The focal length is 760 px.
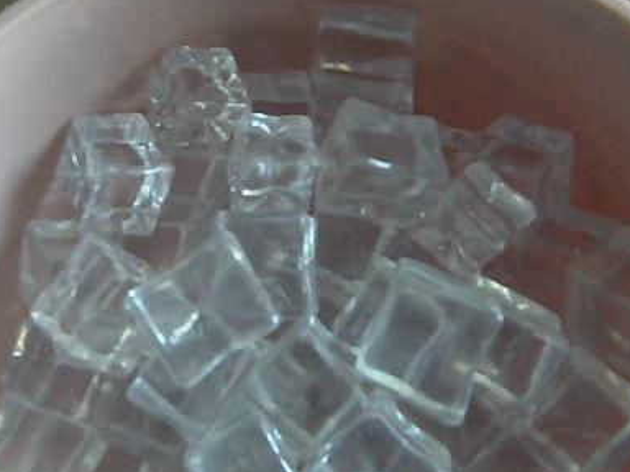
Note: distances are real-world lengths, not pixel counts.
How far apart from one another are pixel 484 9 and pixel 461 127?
0.042 meters

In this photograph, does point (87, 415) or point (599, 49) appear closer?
point (599, 49)

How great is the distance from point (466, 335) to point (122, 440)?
8.7 centimetres

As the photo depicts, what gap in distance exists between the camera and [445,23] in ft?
0.536

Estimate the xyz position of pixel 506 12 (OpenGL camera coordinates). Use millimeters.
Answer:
(38, 45, -151)

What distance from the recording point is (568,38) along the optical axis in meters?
0.150

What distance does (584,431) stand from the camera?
7.06 inches

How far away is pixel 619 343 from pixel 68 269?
130 mm

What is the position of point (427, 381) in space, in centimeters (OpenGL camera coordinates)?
(2.5, -3.3, -17.6)

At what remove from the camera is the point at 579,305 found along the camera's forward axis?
0.180 m

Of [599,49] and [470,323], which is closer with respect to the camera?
[599,49]

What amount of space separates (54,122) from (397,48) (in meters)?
0.081

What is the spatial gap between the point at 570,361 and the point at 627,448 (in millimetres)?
23

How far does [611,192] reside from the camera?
18.1cm

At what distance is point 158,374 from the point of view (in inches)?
6.92

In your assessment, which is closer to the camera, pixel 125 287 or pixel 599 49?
pixel 599 49

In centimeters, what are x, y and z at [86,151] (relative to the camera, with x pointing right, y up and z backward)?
(-5.4, 2.0, -17.7)

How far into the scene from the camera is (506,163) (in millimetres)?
183

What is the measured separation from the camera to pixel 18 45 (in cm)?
14.3

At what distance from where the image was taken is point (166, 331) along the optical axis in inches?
6.86

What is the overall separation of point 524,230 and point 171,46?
0.306ft
